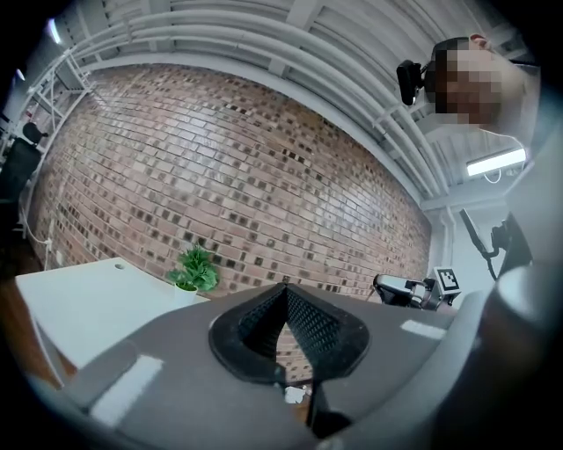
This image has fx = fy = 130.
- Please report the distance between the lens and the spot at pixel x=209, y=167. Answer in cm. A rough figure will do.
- ~68 centimetres
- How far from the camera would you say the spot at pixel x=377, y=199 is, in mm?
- ~1151 millimetres
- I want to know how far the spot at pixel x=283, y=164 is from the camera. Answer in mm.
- ~840 millimetres
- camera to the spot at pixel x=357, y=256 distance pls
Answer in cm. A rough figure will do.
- ~99 centimetres
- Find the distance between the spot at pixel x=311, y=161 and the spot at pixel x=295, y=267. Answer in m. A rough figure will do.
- ~0.76 metres
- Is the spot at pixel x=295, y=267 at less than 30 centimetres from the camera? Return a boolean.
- false
